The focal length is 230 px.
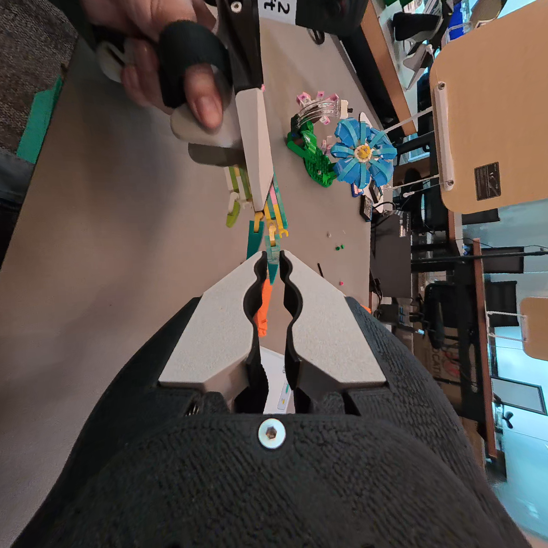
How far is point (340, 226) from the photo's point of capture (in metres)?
0.47

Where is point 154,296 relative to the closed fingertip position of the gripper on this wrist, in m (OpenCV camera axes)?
(-0.104, 0.033, 0.048)

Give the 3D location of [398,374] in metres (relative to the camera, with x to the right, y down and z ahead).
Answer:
(0.036, 0.029, 0.066)

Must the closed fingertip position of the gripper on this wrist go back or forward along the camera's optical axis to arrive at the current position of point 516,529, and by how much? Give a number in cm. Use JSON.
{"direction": "back", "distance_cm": 11.2}

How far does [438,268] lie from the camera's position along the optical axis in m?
1.88

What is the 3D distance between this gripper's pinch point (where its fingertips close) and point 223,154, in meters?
0.08

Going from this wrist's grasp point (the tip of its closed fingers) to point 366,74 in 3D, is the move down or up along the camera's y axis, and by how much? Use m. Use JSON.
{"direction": "up", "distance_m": 0.511}

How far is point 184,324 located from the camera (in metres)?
0.08

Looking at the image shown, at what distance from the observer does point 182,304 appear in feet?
0.72

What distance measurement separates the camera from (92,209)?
0.17 meters

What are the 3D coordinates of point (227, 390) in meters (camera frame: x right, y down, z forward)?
(-0.014, 0.035, 0.069)

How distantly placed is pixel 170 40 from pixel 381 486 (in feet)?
0.64

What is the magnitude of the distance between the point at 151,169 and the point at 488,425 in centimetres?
184.6

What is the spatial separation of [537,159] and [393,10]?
0.50 meters

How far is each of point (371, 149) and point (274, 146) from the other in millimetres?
170

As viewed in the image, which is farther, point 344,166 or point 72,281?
point 344,166

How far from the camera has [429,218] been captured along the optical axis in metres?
2.00

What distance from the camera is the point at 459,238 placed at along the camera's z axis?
1648mm

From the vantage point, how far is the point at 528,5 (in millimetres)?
402

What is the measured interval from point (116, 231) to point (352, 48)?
2.302ft

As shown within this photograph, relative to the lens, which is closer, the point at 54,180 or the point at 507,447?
the point at 54,180

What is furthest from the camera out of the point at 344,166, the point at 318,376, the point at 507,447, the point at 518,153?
the point at 507,447

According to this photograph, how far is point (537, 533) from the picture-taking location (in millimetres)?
2412

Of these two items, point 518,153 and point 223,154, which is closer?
point 223,154

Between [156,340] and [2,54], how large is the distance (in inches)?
40.37

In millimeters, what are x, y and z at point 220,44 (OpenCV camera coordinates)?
(-30, -129, 129)

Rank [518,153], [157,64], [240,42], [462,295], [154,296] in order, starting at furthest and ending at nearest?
[462,295]
[518,153]
[154,296]
[157,64]
[240,42]
